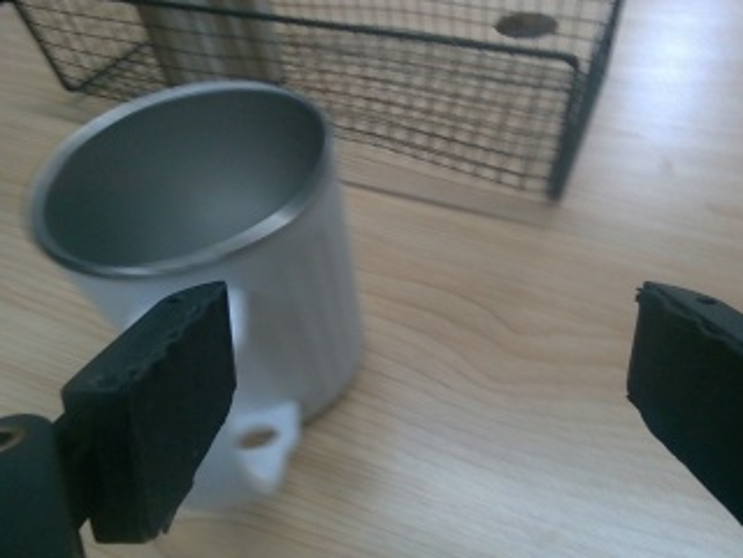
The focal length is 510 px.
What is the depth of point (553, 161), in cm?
27.9
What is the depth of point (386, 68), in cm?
37.2
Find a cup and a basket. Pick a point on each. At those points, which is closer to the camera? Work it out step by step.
Cup: at (184, 198), depth ≈ 18.5 cm
Basket: at (453, 84), depth ≈ 34.9 cm
Compare the depths: 18.5 < 34.9
Answer: cup
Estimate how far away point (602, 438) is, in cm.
18.5
